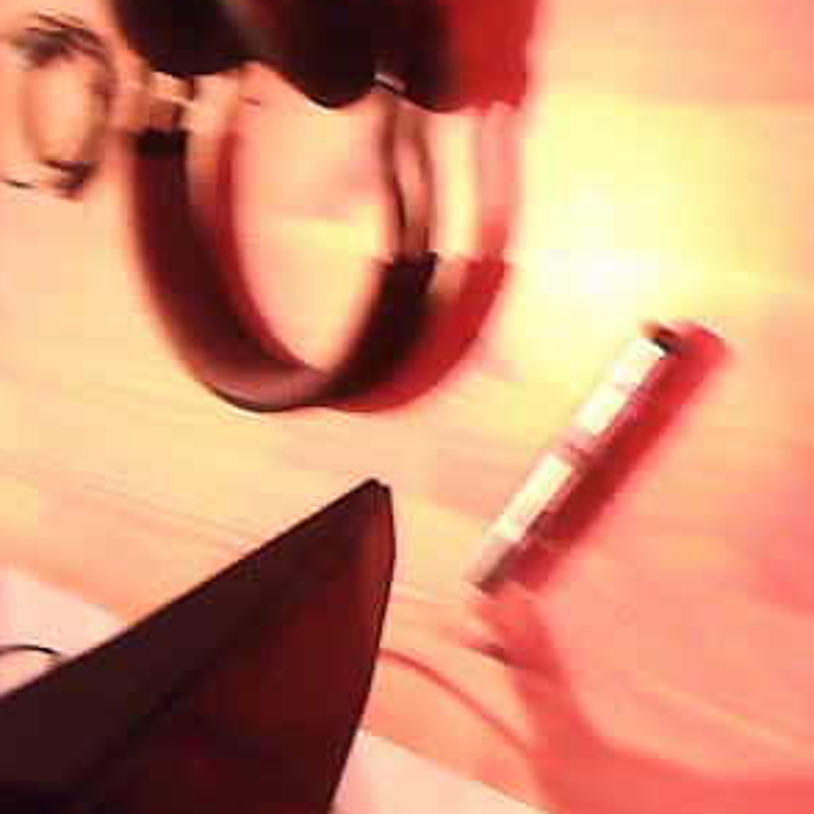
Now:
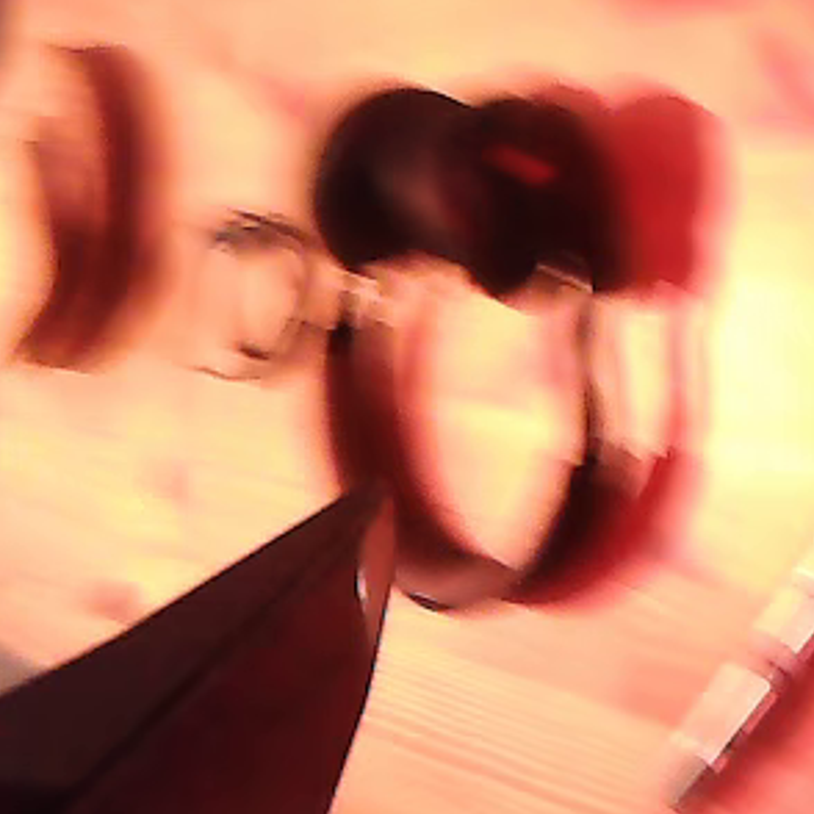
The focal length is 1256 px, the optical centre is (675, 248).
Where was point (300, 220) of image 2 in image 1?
[100, 22]
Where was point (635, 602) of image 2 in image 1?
[446, 399]
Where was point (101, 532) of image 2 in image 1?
out of view
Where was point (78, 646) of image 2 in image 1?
out of view
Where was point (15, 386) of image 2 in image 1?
out of view
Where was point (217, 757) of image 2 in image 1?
on the gripper
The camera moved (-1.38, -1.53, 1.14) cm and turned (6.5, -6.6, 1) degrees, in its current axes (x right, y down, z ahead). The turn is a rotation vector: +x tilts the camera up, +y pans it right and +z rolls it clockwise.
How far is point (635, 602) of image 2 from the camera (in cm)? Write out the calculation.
Match in image 1: (446, 399)
Lens distortion: small
Corrected for the turn = (446, 399) rotated by (-6.5, 6.6, -1) degrees = (594, 546)
Shift in y = 546 − 602 = -56 px
Pixels from centre = 546 − 248 = 298 px
Depth = (focal length × move down − pixels from centre × move ahead) / shift = (1256 × (-1.53) − 298 × 1.14) / (-56) = (-1921.68 − 339.72) / (-56) = -2261.4 / (-56) = 40.4 cm
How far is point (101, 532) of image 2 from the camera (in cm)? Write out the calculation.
Match in image 1: out of view, so can't triangulate
Depth ≈ 67.6 cm
